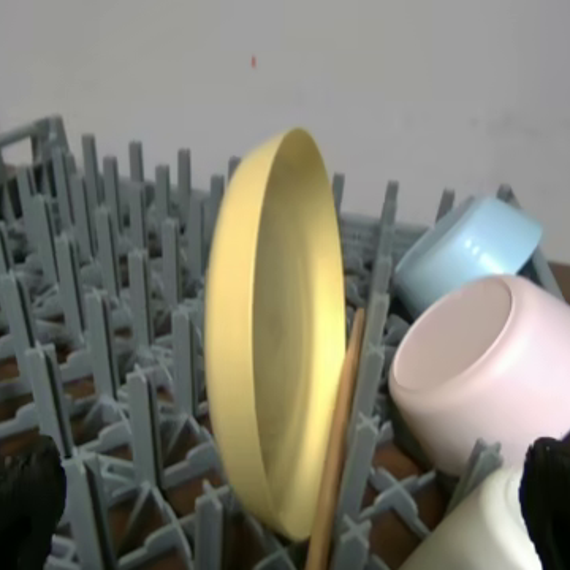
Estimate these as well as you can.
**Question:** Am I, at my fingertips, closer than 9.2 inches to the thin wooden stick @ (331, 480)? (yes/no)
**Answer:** yes

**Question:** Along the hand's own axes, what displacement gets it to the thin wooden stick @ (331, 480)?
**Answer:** 0.8 inches to the right, 4.6 inches down, 4.1 inches forward

